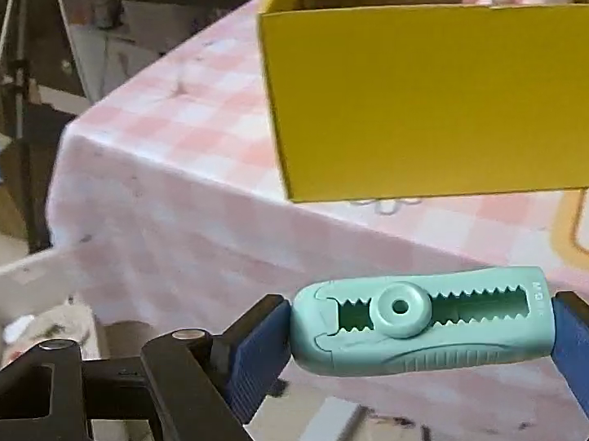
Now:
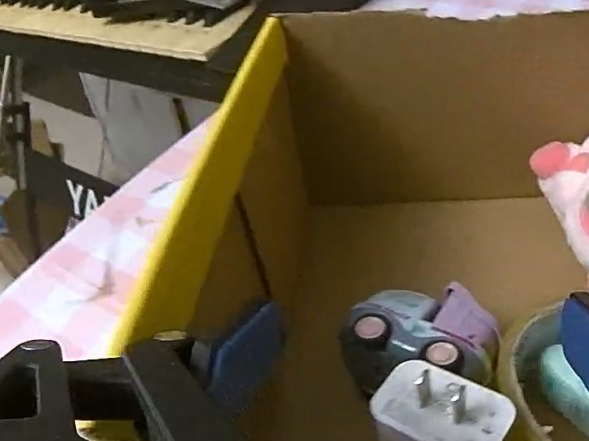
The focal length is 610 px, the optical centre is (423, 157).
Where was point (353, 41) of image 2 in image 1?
out of view
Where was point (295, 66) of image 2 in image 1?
out of view
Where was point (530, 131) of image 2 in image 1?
out of view
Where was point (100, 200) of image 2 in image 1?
hidden
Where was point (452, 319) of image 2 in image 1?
hidden
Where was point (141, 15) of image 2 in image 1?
out of view
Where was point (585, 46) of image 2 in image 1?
out of view
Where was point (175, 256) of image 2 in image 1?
out of view
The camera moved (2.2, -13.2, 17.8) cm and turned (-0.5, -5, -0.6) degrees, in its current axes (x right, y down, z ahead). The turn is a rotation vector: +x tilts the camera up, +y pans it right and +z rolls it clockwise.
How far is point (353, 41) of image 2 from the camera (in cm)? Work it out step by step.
Same point in image 1: out of view, so can't triangulate
Estimated depth: about 28.7 cm
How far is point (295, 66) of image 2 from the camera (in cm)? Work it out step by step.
Same point in image 1: out of view, so can't triangulate
Estimated depth: about 29.4 cm
